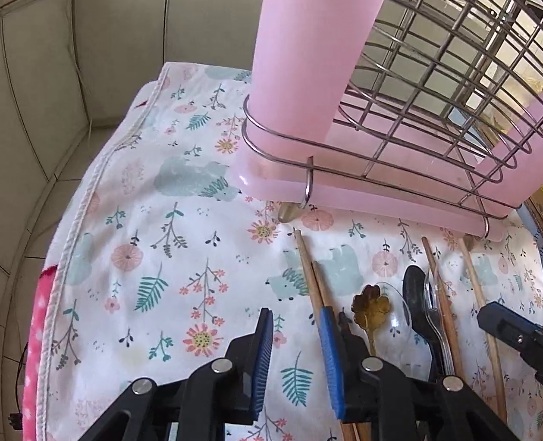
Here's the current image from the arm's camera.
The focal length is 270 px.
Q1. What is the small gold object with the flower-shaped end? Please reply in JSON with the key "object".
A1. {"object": "spoon"}

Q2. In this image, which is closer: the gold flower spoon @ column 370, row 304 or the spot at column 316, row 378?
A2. spot at column 316, row 378

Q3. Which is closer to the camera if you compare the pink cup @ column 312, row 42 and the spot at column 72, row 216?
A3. pink cup @ column 312, row 42

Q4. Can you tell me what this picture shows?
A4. Chopsticks and assorted spoons and other utensils lie on a flower-patterned cloth in front of a pink rack with metal wires, with black gripper fingers reaching in from the bottom and right edges.

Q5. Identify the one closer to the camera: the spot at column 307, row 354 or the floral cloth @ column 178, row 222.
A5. spot at column 307, row 354

